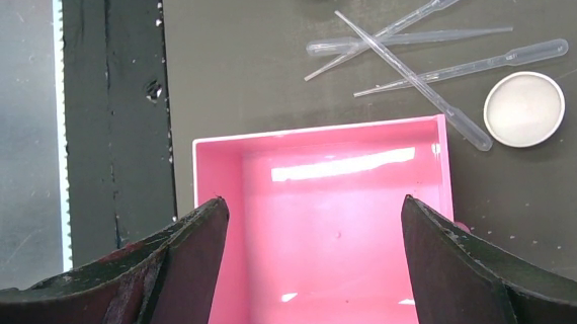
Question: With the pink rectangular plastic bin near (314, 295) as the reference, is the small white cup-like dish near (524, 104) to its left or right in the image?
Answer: right

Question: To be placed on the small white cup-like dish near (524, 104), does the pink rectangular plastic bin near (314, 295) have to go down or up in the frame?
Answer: up

